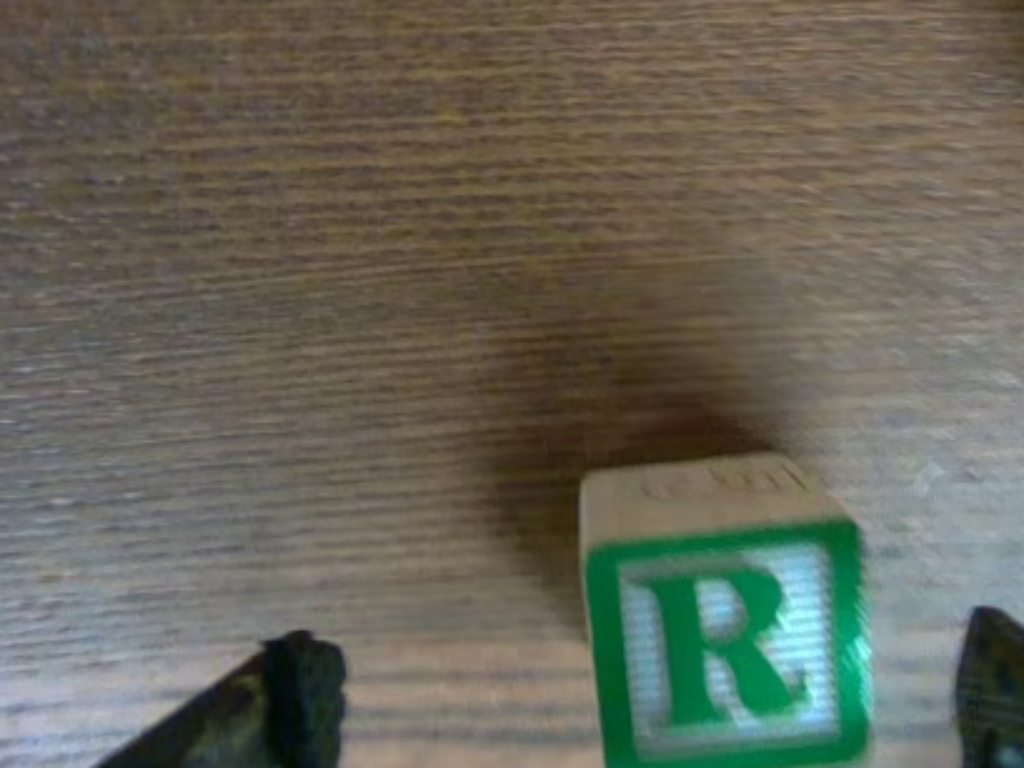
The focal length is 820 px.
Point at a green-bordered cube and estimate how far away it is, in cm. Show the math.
Location: (724, 594)
Edge pixels: (592, 631), (863, 602)
Apparent span = sqrt((863 - 592)^2 + (631 - 602)^2) = 273 px
True span ≈ 3.0 cm
Depth = focal length * true span / apparent span = 820 * 3.0 / 273 = 9.0 cm
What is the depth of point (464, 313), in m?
0.114
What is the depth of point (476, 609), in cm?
12.0
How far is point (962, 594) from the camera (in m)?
0.123
